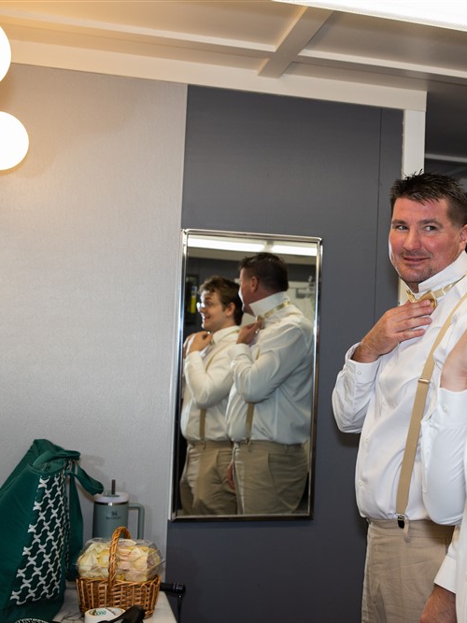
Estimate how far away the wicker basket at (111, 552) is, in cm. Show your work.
Edges: (120, 526), (120, 608)
Physical span ~ 24.4 cm
Span in pixels = 608 - 526 = 82 px
Focal length ~ 790 px
Distance = focal length * physical span / span in pixels = 790 * 24.4 / 82 = 235.1 cm
